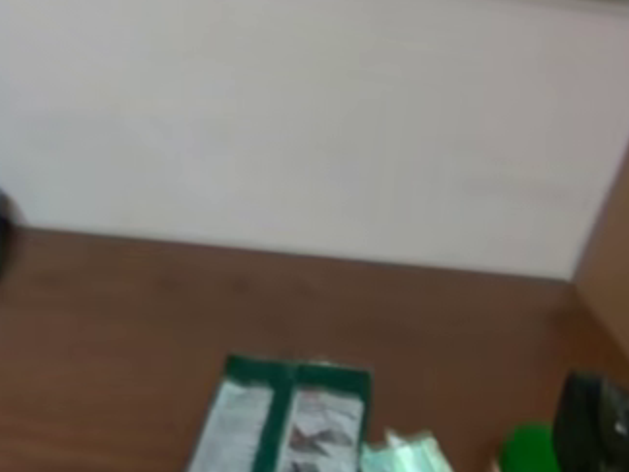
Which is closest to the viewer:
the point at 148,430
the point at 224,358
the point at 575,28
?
the point at 148,430

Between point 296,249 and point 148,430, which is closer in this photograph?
point 148,430

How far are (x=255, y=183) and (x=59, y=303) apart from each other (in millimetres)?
271

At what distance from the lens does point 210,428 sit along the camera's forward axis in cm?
53.8

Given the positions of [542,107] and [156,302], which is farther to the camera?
[542,107]

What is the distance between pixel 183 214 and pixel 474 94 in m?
0.377

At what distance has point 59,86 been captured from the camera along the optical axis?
67.1cm

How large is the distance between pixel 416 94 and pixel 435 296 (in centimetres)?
25.3

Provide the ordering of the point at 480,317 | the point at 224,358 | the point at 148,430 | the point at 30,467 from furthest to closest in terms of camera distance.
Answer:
1. the point at 480,317
2. the point at 224,358
3. the point at 148,430
4. the point at 30,467

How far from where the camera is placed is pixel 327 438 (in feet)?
1.732

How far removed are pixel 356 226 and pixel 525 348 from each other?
0.790 ft

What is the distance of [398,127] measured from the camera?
2.487 ft

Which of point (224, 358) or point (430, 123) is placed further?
point (430, 123)

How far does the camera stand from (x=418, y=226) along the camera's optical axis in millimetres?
839

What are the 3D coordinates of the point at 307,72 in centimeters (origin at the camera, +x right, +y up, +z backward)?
(-0.9, 18.4, -70.6)

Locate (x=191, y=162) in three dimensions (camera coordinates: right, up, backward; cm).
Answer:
(-14.9, 8.9, -74.6)

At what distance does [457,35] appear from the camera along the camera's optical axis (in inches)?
27.89

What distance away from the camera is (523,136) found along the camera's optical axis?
31.01 inches

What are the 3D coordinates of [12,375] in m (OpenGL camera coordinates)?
(-0.281, -0.131, -0.562)

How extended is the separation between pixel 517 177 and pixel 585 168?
8.3cm

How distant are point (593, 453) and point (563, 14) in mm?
715

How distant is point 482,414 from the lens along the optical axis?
66.0 centimetres

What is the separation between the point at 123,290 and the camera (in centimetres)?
69.8
